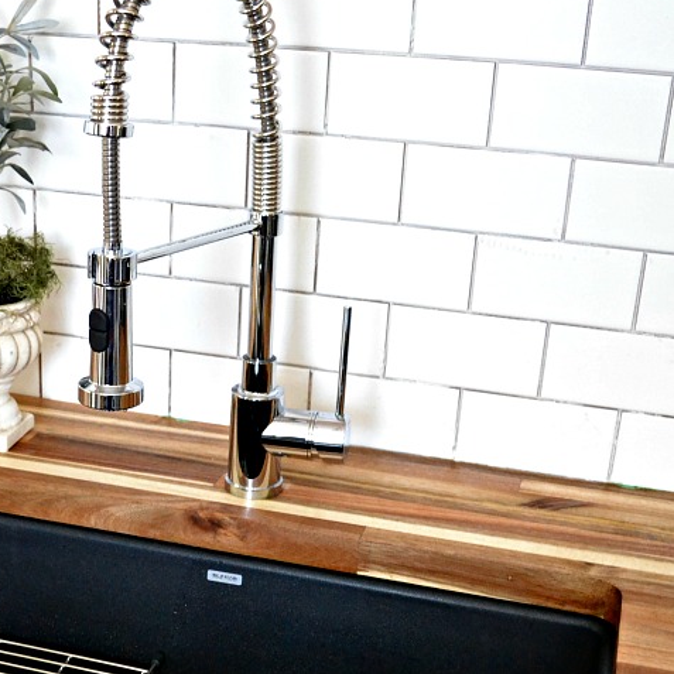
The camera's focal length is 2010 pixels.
the faucet handle lever @ 315,423 measured width:
0.2 feet
depth to the faucet handle lever @ 315,423:
5.7 feet
Euclidean the chrome faucet @ 123,266–the faucet handle lever @ 315,423:
0.7 feet
the faucet handle lever @ 315,423 measured length:
0.4 feet
